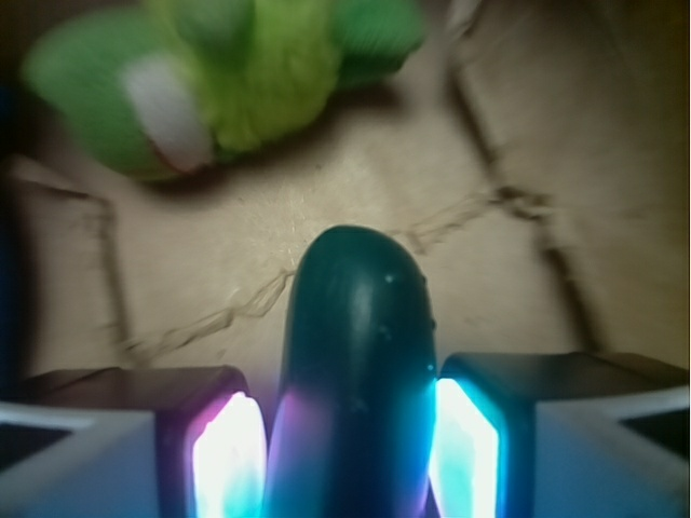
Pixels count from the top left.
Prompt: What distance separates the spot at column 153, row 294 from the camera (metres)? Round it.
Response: 0.09

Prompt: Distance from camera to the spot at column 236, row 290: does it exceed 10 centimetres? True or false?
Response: false

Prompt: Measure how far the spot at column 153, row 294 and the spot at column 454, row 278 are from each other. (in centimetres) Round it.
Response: 7

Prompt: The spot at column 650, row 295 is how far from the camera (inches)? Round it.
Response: 3

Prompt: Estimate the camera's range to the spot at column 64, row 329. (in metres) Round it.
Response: 0.08

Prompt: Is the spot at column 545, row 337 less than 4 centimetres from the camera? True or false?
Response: false

